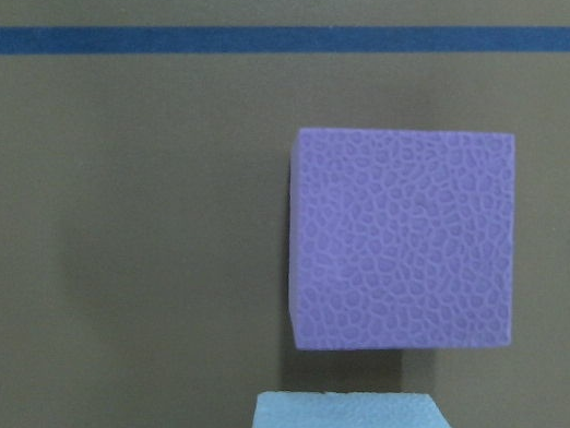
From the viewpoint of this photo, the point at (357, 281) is fourteen centimetres away.
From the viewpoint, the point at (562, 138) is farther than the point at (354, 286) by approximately six centimetres.
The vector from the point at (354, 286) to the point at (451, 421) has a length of ten centimetres.
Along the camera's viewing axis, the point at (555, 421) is twenty centimetres out.
